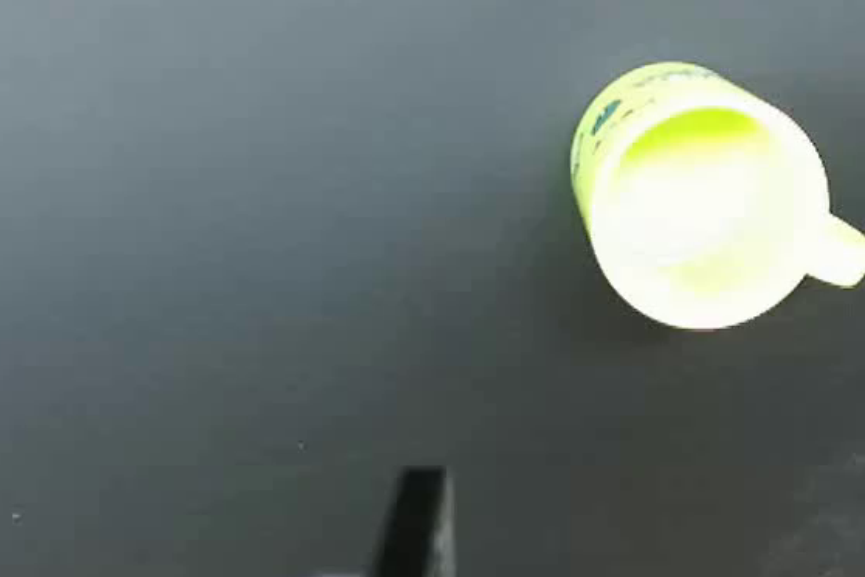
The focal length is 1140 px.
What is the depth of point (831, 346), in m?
0.537
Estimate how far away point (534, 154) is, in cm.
49.0
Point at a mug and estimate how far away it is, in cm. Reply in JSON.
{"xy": [703, 200], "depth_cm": 46.5}
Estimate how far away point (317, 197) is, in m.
0.490
